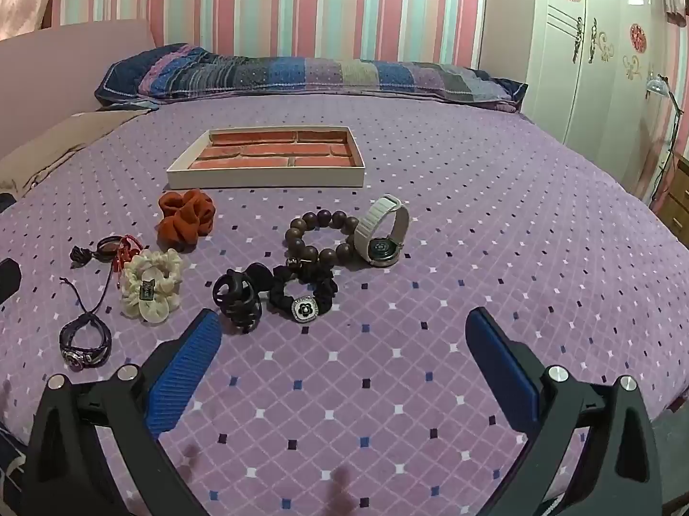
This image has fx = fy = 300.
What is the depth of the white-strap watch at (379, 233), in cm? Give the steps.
True span: about 7.6 cm
Edges: (370, 264), (392, 195)
Span in pixels = sqrt((392 - 370)^2 + (264 - 195)^2) = 72 px
Depth = focal length * true span / span in pixels = 300 * 7.6 / 72 = 31.7 cm
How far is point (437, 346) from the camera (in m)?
0.238
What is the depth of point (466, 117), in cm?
102.3
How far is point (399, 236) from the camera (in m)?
0.338
